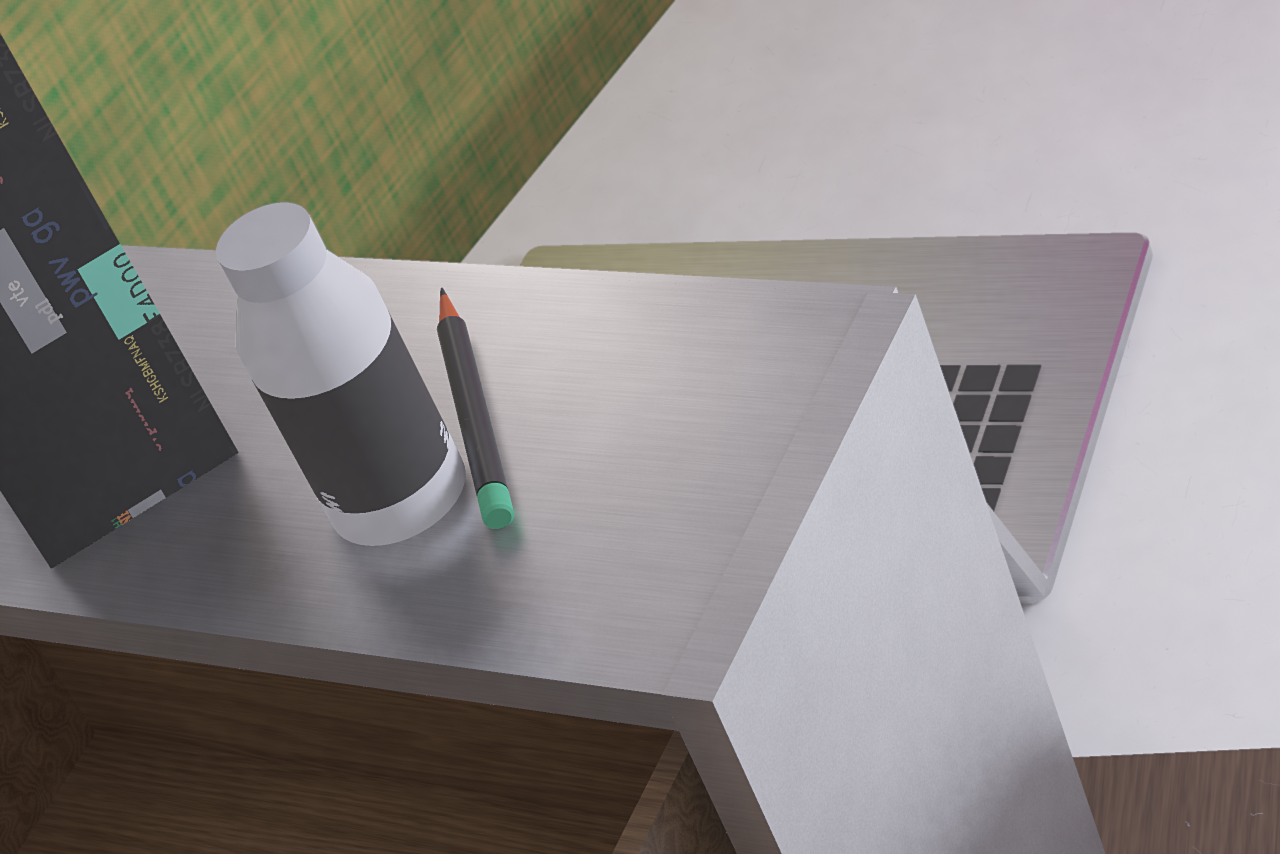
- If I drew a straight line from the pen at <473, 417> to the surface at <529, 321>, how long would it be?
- 2.2 inches
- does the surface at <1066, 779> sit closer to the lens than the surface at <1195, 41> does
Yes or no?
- yes
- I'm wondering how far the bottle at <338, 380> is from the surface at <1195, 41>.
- 28.0 inches
